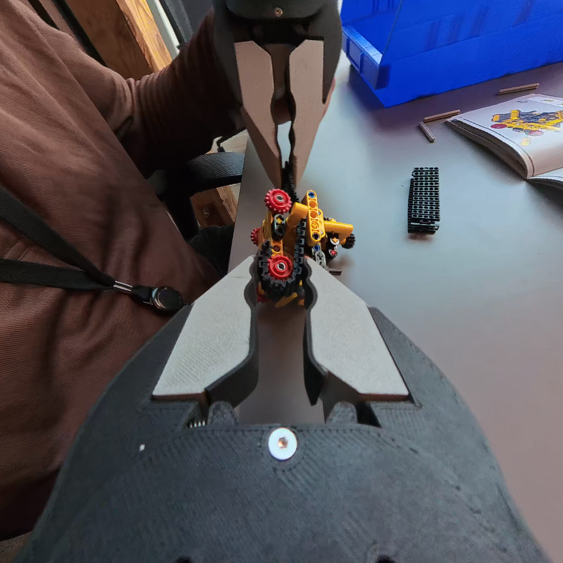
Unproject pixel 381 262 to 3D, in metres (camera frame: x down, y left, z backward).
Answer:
(-0.015, -0.082, -0.195)

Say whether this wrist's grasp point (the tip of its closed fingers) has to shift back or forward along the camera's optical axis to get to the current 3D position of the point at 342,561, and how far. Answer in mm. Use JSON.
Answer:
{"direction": "back", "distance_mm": 116}

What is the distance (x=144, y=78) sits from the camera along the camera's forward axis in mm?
307

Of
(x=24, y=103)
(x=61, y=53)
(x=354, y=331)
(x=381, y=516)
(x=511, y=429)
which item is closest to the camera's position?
(x=381, y=516)

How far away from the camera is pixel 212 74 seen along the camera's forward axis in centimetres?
25.7

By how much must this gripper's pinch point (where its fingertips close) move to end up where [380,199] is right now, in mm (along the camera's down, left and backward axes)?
(-67, -98, -80)

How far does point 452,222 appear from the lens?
203mm

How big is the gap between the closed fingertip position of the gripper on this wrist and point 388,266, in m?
0.096

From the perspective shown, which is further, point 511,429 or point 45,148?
point 45,148

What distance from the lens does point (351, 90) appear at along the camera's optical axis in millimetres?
366

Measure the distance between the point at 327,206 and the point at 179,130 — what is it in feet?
0.766

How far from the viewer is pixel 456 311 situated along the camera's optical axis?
16.3 cm

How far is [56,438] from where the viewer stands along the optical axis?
6.74 inches

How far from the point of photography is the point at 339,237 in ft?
0.600

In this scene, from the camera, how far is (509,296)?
0.161 m

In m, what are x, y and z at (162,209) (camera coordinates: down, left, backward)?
(-0.095, 0.157, -0.312)

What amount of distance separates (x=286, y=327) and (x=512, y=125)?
29.5 cm

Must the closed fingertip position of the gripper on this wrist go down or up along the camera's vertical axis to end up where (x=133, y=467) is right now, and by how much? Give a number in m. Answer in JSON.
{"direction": "down", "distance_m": 0.050}

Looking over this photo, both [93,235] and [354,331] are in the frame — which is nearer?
[354,331]

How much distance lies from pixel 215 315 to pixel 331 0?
23.0 centimetres

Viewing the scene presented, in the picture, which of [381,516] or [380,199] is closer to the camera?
[381,516]

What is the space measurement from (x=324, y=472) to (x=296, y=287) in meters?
0.098

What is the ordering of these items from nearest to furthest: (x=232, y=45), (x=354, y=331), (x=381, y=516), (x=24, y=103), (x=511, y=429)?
(x=381, y=516)
(x=354, y=331)
(x=511, y=429)
(x=232, y=45)
(x=24, y=103)

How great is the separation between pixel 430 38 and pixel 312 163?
0.176 metres

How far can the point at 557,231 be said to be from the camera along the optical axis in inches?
7.03

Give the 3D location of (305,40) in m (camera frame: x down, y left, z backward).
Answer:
(-0.174, -0.017, -0.170)
